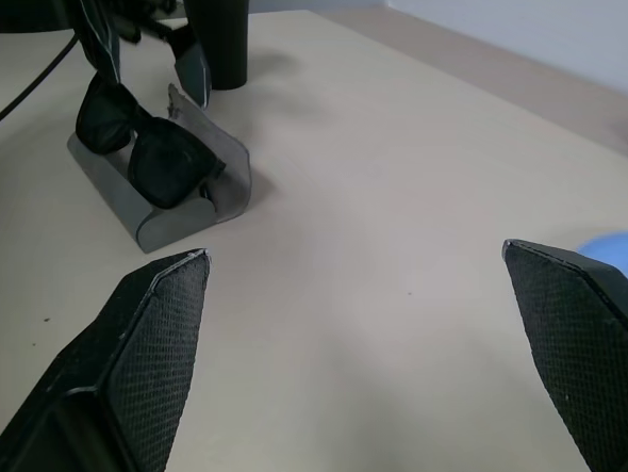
Out of the spot at pixel (165, 455) and the spot at pixel (120, 178), closest to the camera is the spot at pixel (165, 455).
Out of the spot at pixel (571, 380) and the spot at pixel (103, 176), closest to the camera is the spot at pixel (571, 380).
Out of the spot at pixel (214, 241) and the spot at pixel (167, 296), closest to the camera is the spot at pixel (167, 296).
The segment joining the spot at pixel (167, 296) and the spot at pixel (165, 455) has a length of 27 millimetres.
The depth of the spot at pixel (160, 0) is 326 millimetres.
